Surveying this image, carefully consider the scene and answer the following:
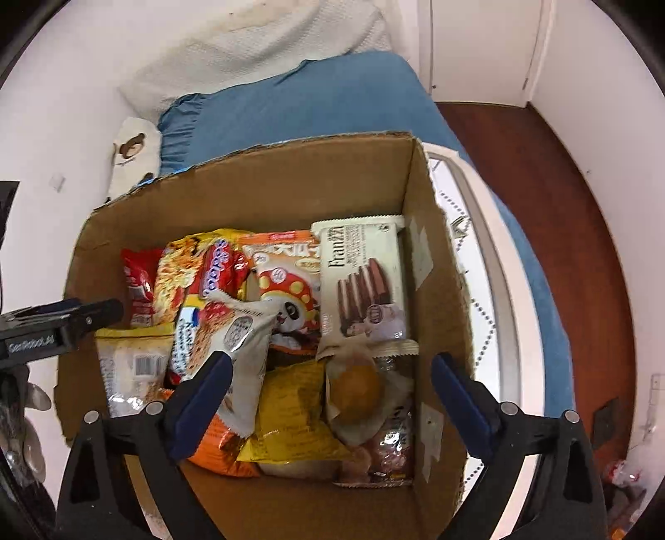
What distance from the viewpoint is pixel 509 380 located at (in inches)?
6.36

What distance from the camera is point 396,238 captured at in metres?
0.197

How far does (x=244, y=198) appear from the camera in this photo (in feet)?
0.627

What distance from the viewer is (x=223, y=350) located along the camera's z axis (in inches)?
5.66

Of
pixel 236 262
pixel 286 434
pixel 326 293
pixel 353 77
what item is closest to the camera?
pixel 286 434

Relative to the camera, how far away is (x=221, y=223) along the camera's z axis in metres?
0.221

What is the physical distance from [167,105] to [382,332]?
163.2 centimetres

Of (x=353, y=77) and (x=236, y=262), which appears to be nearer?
(x=236, y=262)

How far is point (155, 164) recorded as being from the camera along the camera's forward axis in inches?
34.69

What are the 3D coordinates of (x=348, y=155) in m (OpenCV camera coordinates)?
(0.010, -0.083, 0.156)

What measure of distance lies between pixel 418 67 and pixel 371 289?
157.5cm

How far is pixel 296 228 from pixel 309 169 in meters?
0.073

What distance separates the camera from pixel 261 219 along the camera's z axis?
21.8cm

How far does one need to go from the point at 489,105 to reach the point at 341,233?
1.894 metres

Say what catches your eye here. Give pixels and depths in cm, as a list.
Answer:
- wrapped cake (360,386): 16.1 cm
- open cardboard box (249,195): 18.9 cm
- Franzzi pack (366,283): 18.7 cm
- panda snack (287,287): 19.3 cm

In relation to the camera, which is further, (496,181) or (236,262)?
(496,181)

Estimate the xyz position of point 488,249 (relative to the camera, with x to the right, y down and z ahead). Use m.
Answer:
(0.144, -0.029, 0.205)

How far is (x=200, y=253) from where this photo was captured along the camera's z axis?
218mm
